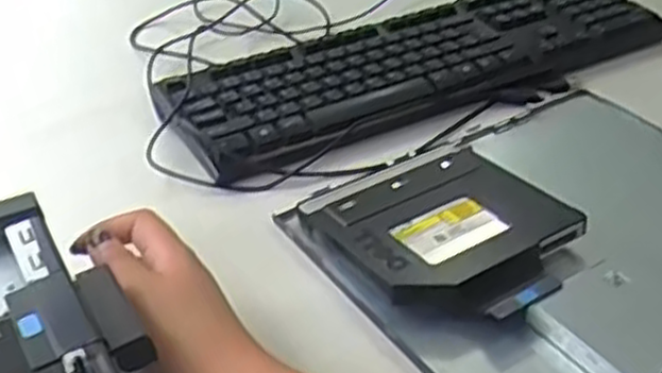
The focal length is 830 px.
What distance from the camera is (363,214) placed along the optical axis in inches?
20.43

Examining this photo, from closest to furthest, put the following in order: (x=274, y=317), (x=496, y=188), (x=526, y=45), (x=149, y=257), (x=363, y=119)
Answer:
1. (x=149, y=257)
2. (x=274, y=317)
3. (x=496, y=188)
4. (x=363, y=119)
5. (x=526, y=45)

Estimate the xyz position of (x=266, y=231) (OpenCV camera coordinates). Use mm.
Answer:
(-42, 29, 537)

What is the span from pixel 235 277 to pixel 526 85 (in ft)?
0.977

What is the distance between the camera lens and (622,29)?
2.388 ft

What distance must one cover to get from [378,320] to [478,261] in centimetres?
7.0

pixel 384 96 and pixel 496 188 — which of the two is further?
pixel 384 96

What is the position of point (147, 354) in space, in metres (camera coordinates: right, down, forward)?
(-0.079, 0.072, 0.357)

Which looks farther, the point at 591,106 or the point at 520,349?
the point at 591,106

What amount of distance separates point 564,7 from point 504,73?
133mm

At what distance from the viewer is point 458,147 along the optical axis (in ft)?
1.945

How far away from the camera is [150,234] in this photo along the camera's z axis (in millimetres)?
431

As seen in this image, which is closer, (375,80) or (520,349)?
(520,349)

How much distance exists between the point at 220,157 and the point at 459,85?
20.4 centimetres

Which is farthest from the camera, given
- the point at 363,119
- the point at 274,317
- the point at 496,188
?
the point at 363,119

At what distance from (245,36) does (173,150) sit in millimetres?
216

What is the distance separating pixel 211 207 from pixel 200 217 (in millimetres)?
11

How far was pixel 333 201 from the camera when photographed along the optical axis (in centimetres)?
53.1

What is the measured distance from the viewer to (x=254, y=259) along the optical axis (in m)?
0.519

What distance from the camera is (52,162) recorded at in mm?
605

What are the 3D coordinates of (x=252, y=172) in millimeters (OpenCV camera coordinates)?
(-55, -10, 577)

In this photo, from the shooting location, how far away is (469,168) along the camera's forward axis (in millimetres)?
571

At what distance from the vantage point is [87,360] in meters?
0.328
